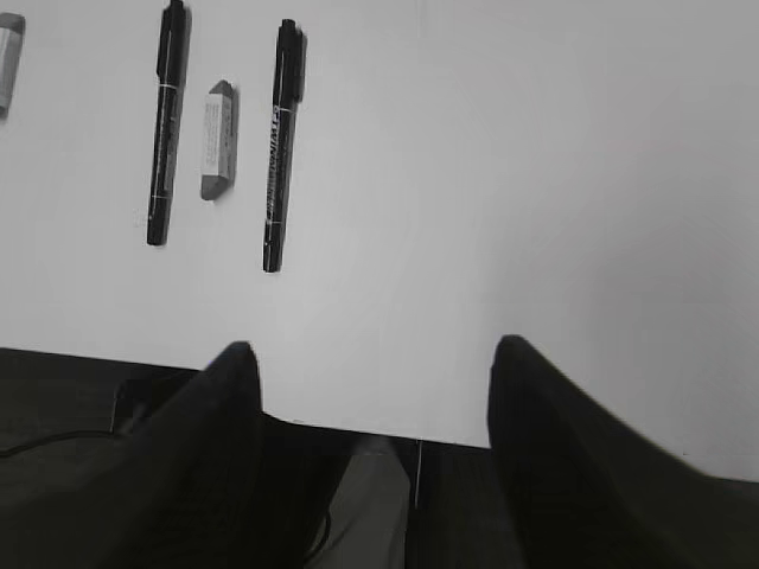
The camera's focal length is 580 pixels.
### Any idea how wide the eraser at 219,142 is? Roughly is fine.
18 mm.

